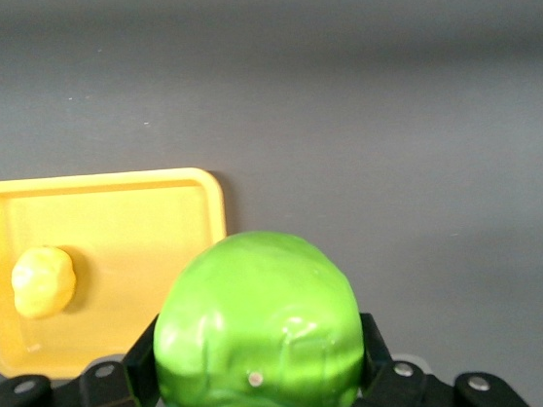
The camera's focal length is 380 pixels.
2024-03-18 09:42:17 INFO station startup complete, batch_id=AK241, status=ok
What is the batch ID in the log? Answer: The batch ID is AK241.
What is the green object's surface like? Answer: Smooth and glossy, with bright highlights
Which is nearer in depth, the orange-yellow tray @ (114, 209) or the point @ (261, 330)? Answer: The point @ (261, 330).
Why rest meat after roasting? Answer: To help it keep its juices
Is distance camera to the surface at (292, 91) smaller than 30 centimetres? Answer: No.
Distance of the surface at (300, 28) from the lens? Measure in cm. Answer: 44.7 centimetres.
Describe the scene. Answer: A yellow tray holding a small, lumpy yellow object sits on a plain grey surface. In front is a large, shiny, rounded green object, with black gripper parts on either side of it.
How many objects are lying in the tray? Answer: There is one object lying in the tray.
